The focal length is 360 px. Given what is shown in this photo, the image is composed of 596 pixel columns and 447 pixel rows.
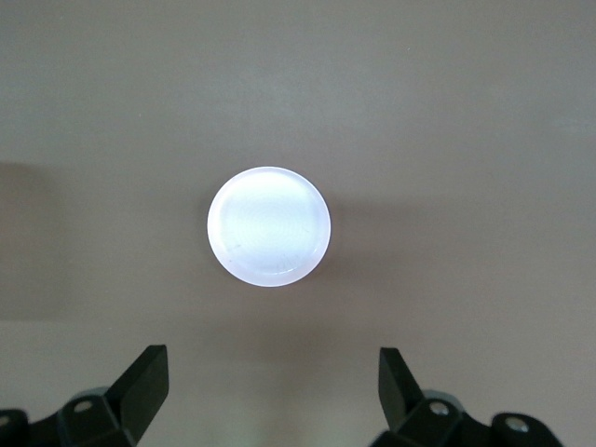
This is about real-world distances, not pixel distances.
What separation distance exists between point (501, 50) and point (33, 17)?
662mm

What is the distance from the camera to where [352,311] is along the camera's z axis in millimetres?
588

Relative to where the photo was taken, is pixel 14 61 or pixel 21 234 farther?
pixel 21 234

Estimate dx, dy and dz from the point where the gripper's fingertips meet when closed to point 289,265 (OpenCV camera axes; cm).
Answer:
(-0.7, 0.4, 40.3)

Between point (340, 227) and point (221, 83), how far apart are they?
0.277 metres

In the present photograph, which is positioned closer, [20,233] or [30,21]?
[30,21]

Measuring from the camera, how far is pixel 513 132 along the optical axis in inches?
20.93

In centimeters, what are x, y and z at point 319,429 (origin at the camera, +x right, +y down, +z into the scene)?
(3.5, 36.1, 63.1)

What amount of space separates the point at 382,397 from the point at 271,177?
0.423 metres

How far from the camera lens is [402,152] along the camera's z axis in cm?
53.8

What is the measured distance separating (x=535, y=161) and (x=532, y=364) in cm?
34.2

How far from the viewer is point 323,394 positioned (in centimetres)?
61.7

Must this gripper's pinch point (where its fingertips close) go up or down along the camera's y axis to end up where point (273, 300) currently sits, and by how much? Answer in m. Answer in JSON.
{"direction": "down", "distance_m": 0.062}

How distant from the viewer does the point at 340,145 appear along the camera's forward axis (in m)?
0.536

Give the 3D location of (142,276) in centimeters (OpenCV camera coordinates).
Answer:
(-25.2, 8.2, 57.6)

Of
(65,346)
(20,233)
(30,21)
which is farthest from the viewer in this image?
(65,346)

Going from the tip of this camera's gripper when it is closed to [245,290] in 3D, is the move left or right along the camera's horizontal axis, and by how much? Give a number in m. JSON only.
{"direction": "left", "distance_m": 0.078}

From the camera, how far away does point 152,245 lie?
0.566 metres

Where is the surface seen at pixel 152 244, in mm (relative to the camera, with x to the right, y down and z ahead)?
(-233, 31, 566)

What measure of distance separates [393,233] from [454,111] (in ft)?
0.659

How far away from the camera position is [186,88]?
20.46 inches

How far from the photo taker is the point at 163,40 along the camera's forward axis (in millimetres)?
506

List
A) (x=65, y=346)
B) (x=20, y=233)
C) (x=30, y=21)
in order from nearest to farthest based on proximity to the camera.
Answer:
(x=30, y=21), (x=20, y=233), (x=65, y=346)

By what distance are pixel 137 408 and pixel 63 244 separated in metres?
0.548

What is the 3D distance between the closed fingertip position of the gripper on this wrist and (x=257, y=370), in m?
0.486

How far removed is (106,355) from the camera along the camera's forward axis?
0.602 m

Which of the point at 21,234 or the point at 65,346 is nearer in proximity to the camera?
the point at 21,234
